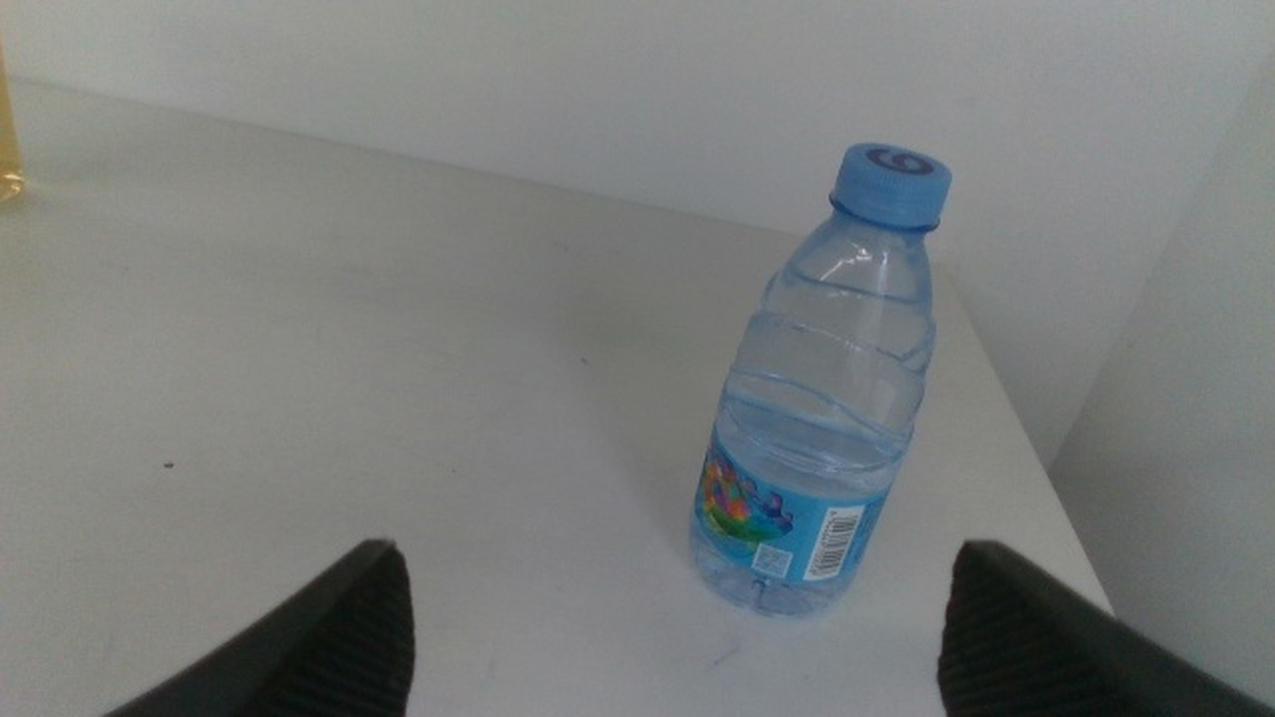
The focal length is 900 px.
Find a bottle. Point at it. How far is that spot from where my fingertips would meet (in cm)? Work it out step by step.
Where the fingertips would meet: pixel (687, 596), depth: about 11.9 cm
Bottle: pixel (825, 381), depth: about 26.7 cm
Ahead = object depth - fingertip depth = 26.7 - 11.9 = 14.8 cm
Right of the fingertips: about 4.9 cm
Down from the fingertips: about -2.4 cm
Straight-line distance = sqrt(ahead^2 + right^2 + down^2) = sqrt(14.8^2 + 4.9^2 + (-2.4)^2) = 15.8 cm
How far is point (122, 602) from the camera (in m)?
0.28
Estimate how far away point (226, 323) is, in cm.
41.0
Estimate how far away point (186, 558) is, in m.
0.30
